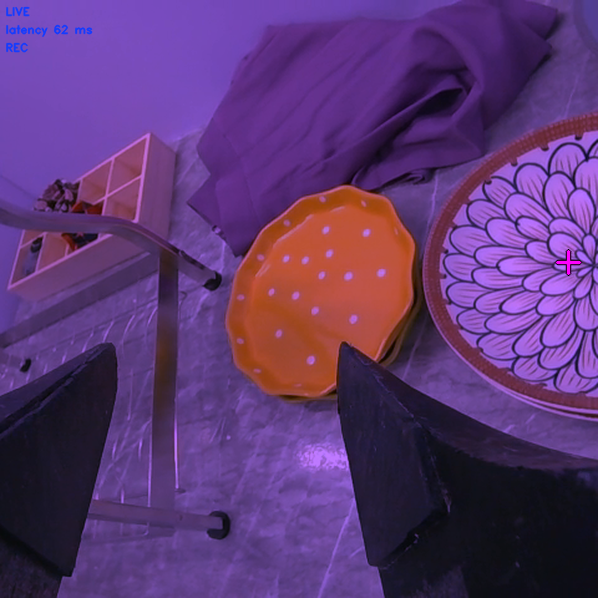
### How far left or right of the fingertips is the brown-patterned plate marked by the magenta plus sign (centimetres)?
22.7 cm right

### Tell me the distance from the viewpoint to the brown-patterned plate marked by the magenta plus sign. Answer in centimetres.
33.0 cm

